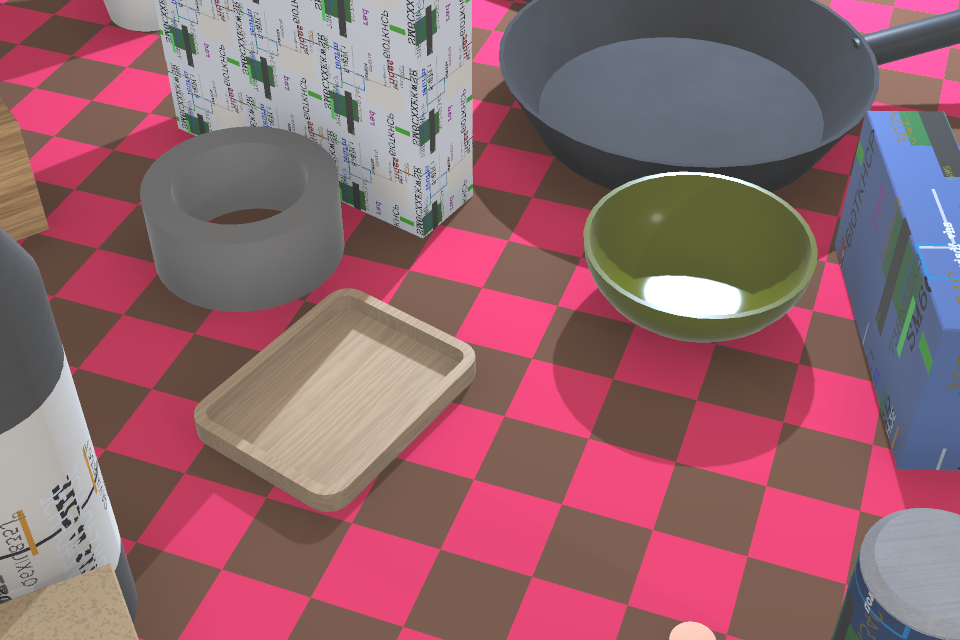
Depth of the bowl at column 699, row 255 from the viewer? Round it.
75 centimetres

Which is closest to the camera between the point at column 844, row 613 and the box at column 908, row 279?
the point at column 844, row 613

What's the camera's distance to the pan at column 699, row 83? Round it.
88 centimetres

